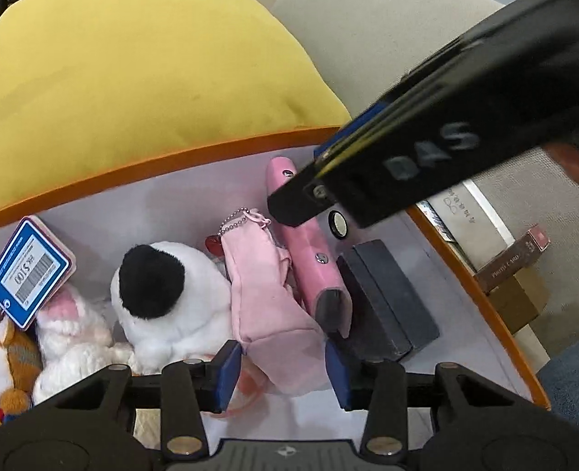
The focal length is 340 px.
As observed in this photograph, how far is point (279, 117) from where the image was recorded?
0.31m

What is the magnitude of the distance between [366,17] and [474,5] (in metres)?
0.23

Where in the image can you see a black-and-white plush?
(174, 298)

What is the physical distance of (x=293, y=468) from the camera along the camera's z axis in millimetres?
51

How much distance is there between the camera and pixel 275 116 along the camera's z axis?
12.03 inches

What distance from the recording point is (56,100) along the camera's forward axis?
244mm

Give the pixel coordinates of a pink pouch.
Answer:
[270, 307]

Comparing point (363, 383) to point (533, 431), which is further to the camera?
point (363, 383)

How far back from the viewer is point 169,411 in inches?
2.76

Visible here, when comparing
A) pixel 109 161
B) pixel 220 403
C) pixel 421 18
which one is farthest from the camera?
pixel 421 18

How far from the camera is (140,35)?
0.27m

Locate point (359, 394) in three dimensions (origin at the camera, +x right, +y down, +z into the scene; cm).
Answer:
(2.2, 4.8, 9.4)

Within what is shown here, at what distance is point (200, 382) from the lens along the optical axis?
0.315 feet

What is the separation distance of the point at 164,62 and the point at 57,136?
118mm

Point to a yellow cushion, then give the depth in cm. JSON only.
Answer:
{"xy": [147, 74], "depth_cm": 26.4}

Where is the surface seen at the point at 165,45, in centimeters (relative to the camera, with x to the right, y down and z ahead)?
(-11.5, -18.2, 27.2)

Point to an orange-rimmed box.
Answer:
[174, 152]

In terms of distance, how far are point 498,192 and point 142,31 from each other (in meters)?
0.46

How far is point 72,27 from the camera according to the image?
257 millimetres

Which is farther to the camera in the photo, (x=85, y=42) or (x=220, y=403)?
(x=85, y=42)

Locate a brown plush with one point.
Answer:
[6, 362]

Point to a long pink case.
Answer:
(311,252)

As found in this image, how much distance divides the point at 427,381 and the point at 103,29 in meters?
0.38
